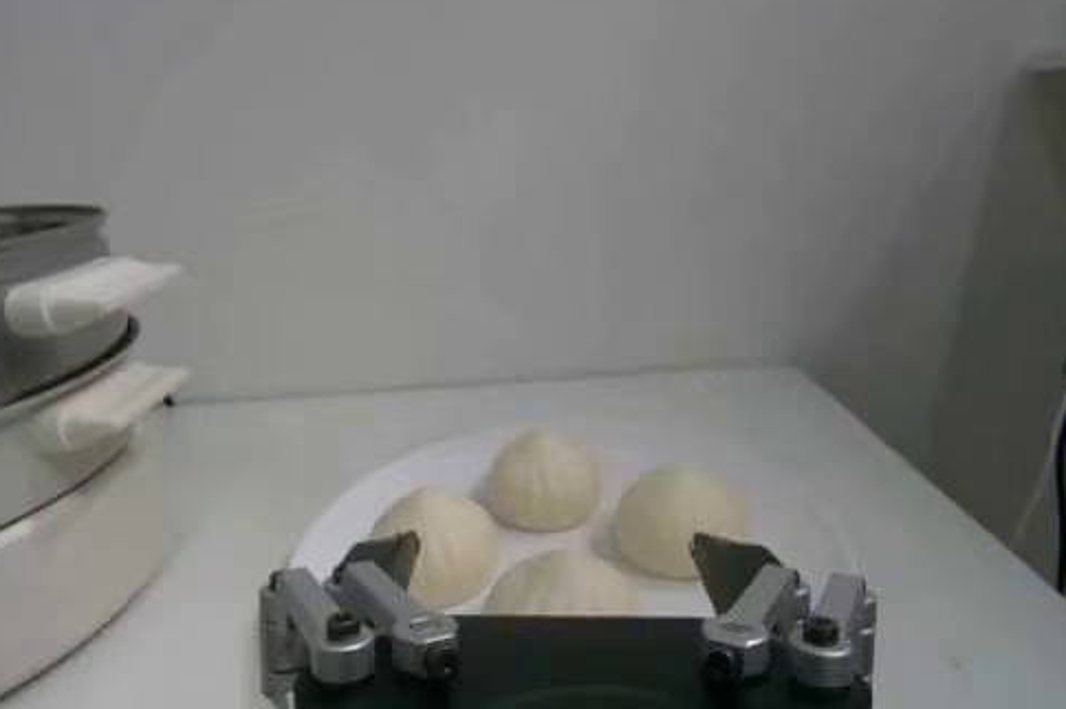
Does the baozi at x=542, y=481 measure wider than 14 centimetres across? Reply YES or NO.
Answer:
NO
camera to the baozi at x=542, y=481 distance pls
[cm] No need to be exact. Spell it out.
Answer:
forty-seven centimetres
